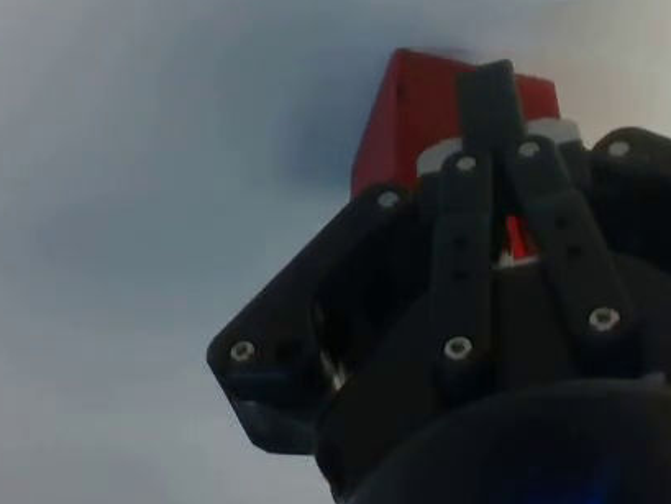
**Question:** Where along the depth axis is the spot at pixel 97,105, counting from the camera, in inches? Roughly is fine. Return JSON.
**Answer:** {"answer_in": 12}

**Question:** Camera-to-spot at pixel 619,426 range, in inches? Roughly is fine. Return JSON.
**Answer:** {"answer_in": 4}

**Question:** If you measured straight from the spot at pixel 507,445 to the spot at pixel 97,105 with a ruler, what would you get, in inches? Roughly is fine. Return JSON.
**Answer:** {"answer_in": 9}

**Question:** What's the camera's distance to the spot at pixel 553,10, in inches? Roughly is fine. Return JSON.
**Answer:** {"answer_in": 11}

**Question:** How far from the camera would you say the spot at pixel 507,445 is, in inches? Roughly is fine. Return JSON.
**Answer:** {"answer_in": 4}

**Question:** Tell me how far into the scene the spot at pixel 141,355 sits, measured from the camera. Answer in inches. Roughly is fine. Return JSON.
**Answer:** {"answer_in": 16}

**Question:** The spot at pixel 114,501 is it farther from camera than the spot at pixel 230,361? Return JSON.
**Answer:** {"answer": true}

